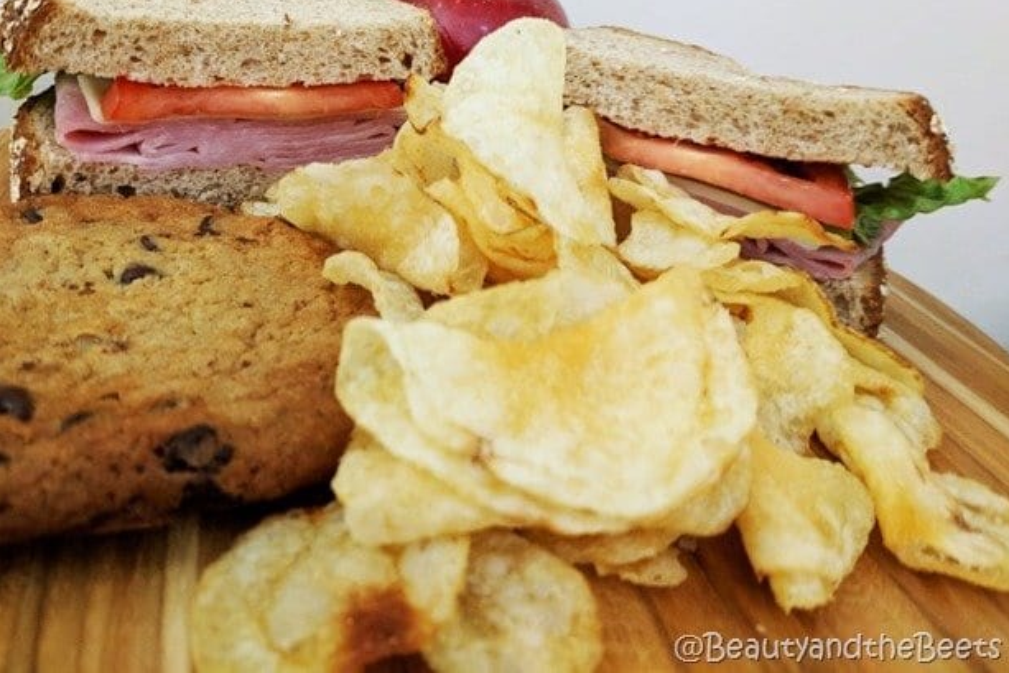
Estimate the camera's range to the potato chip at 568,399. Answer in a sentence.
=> In camera coordinates, the potato chip at 568,399 has a depth of 0.300 meters.
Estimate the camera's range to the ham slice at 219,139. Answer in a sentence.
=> In camera coordinates, the ham slice at 219,139 has a depth of 0.425 meters.
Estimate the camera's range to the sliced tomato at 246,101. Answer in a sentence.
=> In camera coordinates, the sliced tomato at 246,101 has a depth of 0.420 meters.
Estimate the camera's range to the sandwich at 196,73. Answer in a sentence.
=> In camera coordinates, the sandwich at 196,73 has a depth of 0.415 meters.
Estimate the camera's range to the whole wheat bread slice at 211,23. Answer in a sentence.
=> In camera coordinates, the whole wheat bread slice at 211,23 has a depth of 0.414 meters.
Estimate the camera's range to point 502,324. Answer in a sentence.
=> In camera coordinates, point 502,324 has a depth of 0.315 meters.
